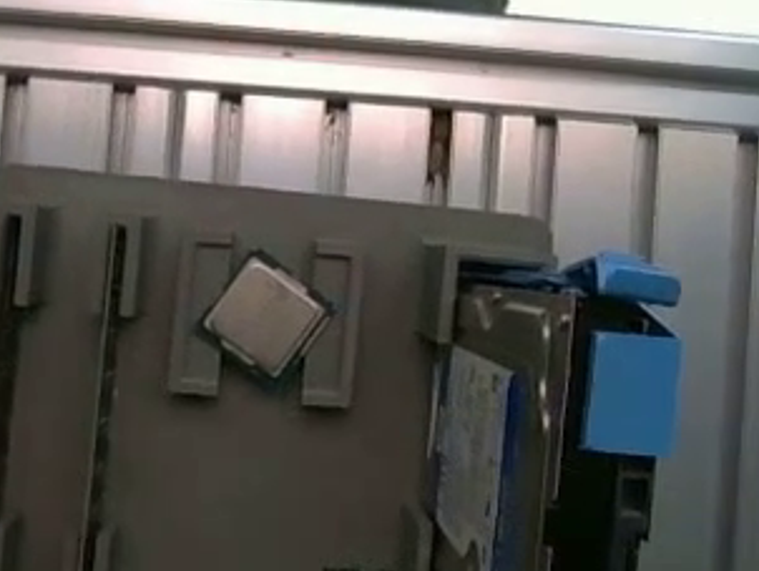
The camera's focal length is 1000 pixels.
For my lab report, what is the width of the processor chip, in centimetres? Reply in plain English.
About 3.6 cm across.
